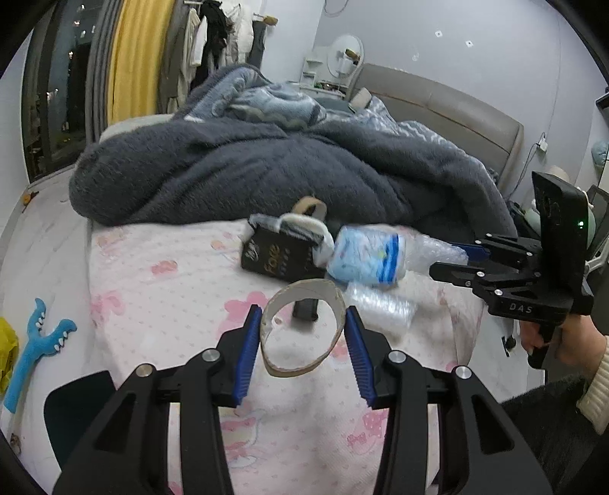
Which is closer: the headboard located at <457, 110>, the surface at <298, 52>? the headboard located at <457, 110>
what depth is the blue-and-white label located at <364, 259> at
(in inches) approximately 8.6 in
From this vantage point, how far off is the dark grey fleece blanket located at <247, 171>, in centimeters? approximately 28.1 cm
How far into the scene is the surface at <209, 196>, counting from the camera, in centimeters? approximately 26.2 cm
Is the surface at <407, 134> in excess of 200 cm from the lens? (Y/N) N
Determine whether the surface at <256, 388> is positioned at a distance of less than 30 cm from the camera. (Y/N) Y
